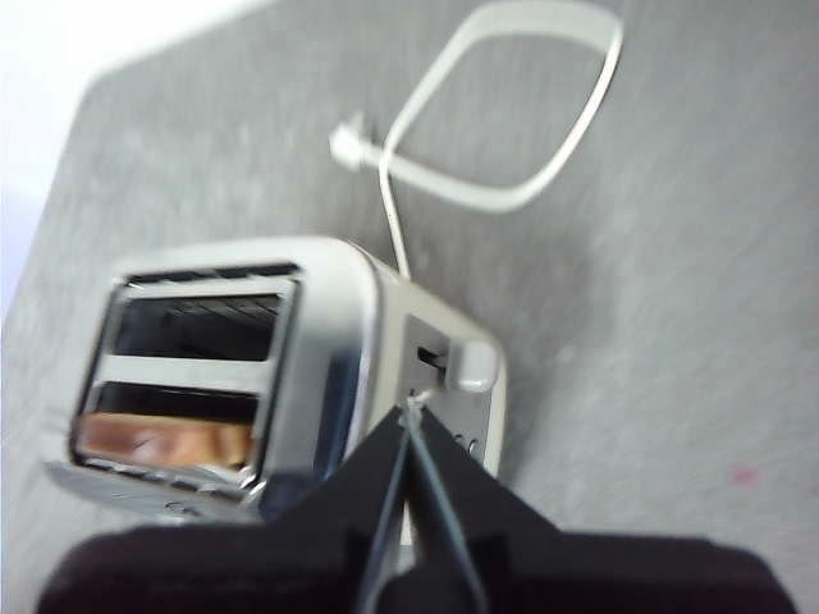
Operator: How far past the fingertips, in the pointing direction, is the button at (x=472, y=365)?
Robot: 134 mm
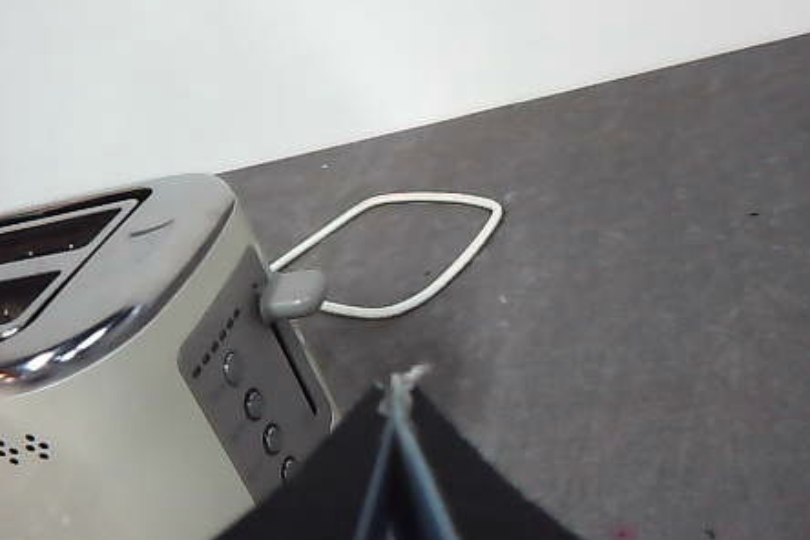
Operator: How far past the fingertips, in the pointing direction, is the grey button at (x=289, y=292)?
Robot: 220 mm
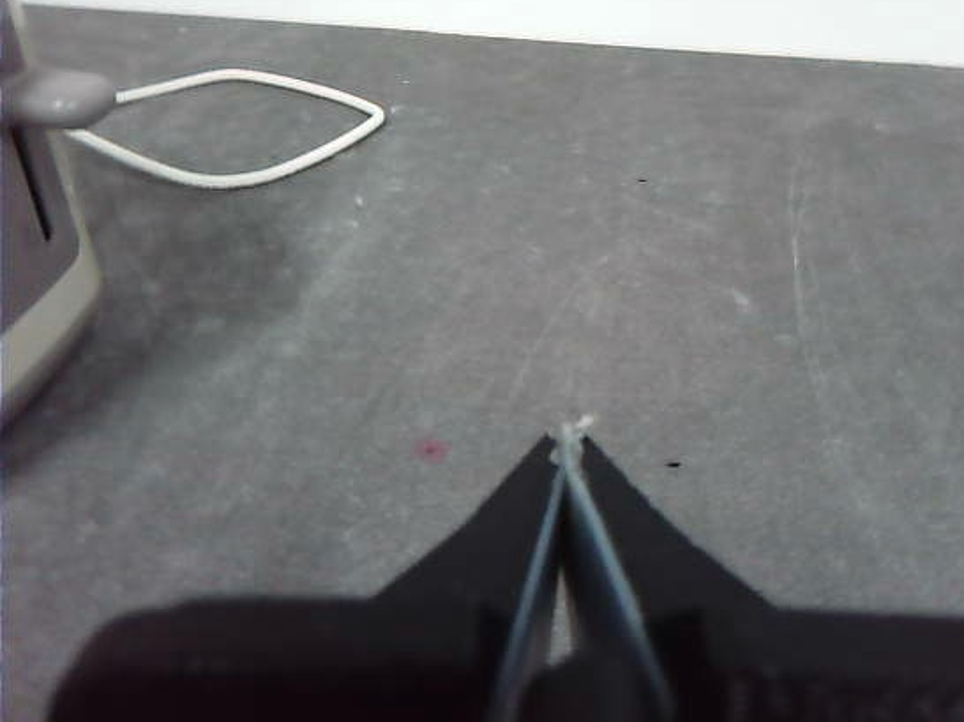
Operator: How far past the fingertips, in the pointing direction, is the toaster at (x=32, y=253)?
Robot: 143 mm
